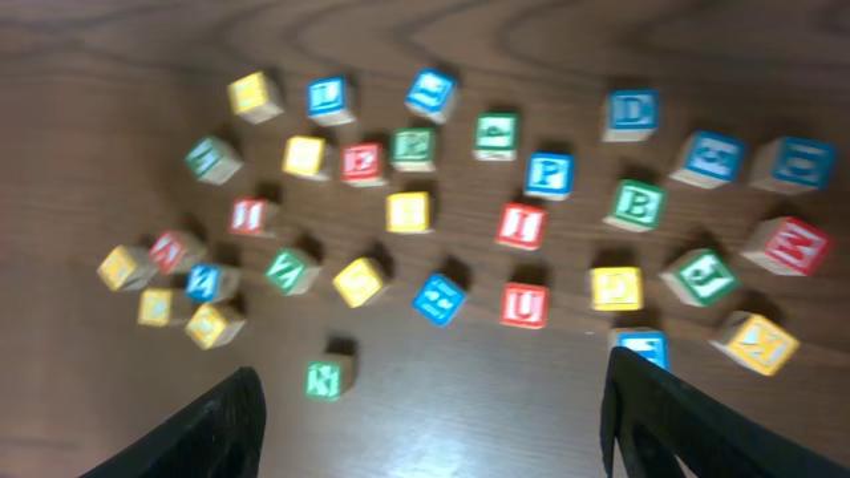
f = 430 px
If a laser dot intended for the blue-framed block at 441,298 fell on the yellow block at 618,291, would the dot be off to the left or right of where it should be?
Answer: Right.
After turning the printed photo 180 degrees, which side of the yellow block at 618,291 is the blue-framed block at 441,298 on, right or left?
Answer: Right.
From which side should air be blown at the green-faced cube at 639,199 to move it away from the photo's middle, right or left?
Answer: Left.
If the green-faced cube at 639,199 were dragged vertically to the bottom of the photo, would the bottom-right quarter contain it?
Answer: Yes.
